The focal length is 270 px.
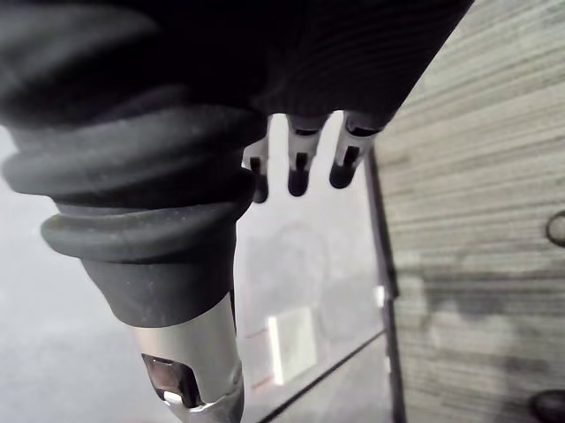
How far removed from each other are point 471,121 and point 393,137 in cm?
14.7

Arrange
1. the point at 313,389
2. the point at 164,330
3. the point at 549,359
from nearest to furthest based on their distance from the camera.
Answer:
1. the point at 164,330
2. the point at 313,389
3. the point at 549,359

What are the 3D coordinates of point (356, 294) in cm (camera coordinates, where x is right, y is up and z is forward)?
(15.5, -14.4, 52.4)

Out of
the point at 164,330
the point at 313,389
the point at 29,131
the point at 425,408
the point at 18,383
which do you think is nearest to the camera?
the point at 29,131

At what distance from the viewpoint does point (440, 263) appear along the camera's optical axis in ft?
1.83

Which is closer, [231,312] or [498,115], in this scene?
[231,312]

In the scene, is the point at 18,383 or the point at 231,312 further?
the point at 18,383

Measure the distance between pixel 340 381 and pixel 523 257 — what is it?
391 mm

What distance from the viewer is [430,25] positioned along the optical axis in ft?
0.19

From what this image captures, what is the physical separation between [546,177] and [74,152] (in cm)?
64.0

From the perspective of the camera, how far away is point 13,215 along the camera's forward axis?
183 mm

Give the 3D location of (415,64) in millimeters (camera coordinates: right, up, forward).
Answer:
(36, 41, 70)

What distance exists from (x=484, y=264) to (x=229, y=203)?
24.04 inches

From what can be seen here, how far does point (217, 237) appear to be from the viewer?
0.07 metres

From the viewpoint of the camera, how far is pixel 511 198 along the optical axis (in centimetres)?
48.1

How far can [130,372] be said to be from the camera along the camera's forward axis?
22.4 centimetres

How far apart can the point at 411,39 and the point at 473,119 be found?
59.0 cm

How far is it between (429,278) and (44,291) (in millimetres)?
630

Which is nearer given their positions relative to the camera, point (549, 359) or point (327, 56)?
point (327, 56)

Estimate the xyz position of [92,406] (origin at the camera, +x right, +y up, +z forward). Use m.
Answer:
(-0.142, -0.143, 0.202)

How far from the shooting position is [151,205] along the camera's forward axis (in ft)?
0.18

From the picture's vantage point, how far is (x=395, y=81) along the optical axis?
0.247 ft

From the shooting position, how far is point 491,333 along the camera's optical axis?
1.658ft
